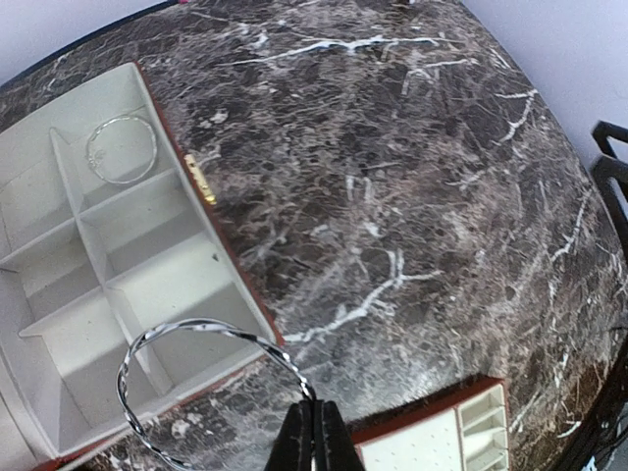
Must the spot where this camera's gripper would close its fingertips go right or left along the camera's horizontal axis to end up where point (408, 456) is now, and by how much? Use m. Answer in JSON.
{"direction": "right", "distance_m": 0.080}

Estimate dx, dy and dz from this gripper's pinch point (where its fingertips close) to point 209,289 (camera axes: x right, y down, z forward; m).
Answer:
(-0.073, -0.015, 0.145)

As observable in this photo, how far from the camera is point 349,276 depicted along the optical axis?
269 millimetres

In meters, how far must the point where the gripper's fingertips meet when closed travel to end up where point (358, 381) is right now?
0.175

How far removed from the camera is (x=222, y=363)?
186mm

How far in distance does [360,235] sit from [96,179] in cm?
22.4

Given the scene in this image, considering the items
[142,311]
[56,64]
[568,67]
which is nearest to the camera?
[142,311]

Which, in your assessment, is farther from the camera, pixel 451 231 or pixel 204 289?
pixel 451 231

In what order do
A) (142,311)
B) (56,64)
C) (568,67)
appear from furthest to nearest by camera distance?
(568,67), (56,64), (142,311)

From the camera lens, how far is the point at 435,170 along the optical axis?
31.3cm

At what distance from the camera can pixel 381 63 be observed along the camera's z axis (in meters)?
0.332

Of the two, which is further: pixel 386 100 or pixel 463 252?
pixel 386 100

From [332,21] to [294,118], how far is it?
15.3cm

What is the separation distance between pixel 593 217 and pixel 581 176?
0.064 meters

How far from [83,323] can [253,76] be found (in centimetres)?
26.1

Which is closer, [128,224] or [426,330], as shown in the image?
[128,224]

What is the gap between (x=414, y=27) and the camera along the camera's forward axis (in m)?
0.364

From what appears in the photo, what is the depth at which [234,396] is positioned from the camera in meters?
0.229

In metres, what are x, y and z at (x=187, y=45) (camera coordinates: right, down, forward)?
(-0.118, -0.191, 0.287)

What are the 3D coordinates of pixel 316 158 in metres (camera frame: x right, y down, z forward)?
(0.009, -0.068, 0.287)

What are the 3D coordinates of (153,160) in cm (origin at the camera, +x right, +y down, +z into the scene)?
(-12.2, -6.1, 24.7)

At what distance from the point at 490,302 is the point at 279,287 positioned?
0.208 m

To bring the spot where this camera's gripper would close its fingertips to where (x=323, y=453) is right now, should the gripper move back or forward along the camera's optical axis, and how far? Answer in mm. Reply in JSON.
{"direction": "back", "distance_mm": 26}

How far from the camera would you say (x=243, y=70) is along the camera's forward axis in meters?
0.293

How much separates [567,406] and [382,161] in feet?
1.240

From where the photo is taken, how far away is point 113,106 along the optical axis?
23.3 centimetres

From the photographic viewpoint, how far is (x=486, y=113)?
0.354 m
